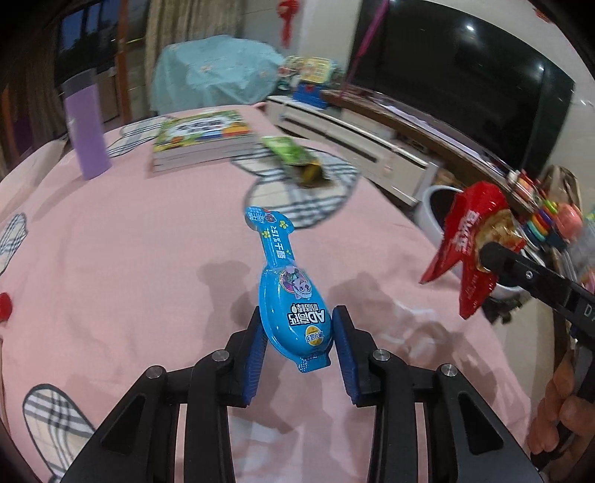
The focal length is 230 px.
Query: Roughly how far is the spot at column 334, row 432 from the pink tablecloth at column 130, row 260 in the actual scene?
Result: It's about 22.9 centimetres.
Query: Depth check: which is nearer the camera, the spot at column 216, row 153 or the pink tablecloth at column 130, row 260?
Result: The pink tablecloth at column 130, row 260.
Query: Give me the range from the camera to the spot at column 280, row 363.
Result: About 15.0 centimetres.
Query: Depth check: is the spot at column 344, row 283 in front of the spot at column 334, row 432 from the camera's point of view?
Result: Nope.
